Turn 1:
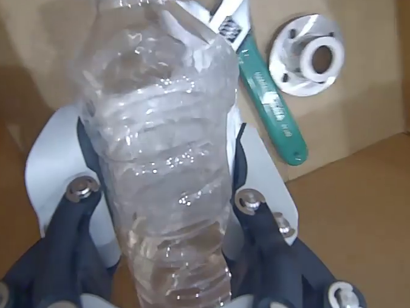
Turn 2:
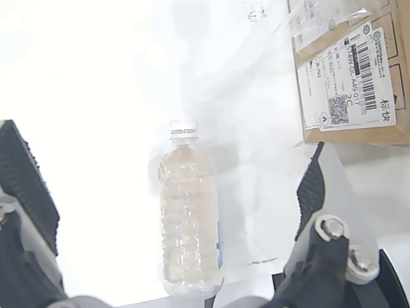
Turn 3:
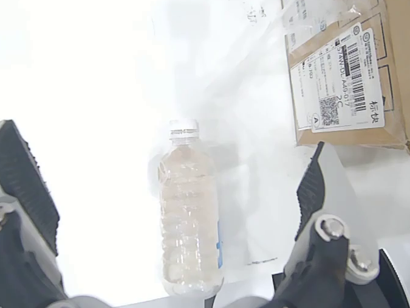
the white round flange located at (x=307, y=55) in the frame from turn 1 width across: 2.1 inches
